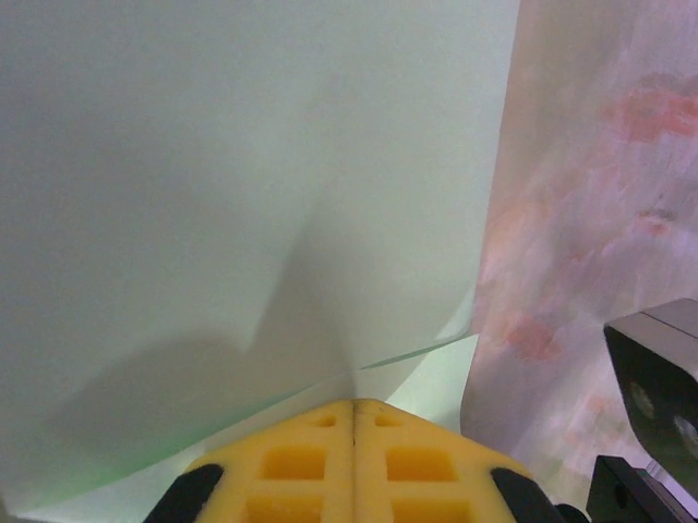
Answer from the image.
The depth at the thin pale mint-green paper sheet seen at (219, 163) is 2.4 inches.
The surface at (171, 327) is at a depth of 2.5 inches.
As far as I can tell, the surface at (481, 371) is 5.2 inches from the camera.
For the surface at (289, 20) versus the surface at (468, 338), closer to the camera is the surface at (289, 20).
The camera sees the surface at (301, 172) at a depth of 2.8 inches.
